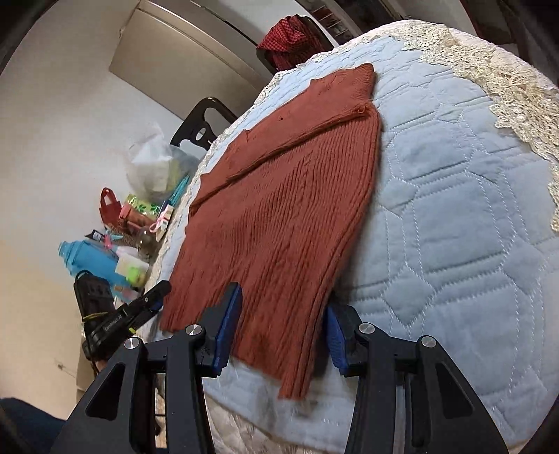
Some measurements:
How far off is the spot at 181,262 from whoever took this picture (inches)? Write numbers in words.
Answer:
Twelve inches
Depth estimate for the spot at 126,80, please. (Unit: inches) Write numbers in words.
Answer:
Thirty-five inches
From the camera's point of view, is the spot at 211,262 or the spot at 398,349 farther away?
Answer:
The spot at 211,262
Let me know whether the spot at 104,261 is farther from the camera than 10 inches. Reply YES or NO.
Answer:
YES
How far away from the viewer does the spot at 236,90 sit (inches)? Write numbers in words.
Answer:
Thirty-nine inches
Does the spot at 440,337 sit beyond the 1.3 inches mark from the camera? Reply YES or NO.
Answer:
YES
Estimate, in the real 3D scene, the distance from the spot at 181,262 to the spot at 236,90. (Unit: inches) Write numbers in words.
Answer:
Forty-four inches
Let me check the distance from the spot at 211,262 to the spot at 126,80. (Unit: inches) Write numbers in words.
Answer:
Sixty-two inches
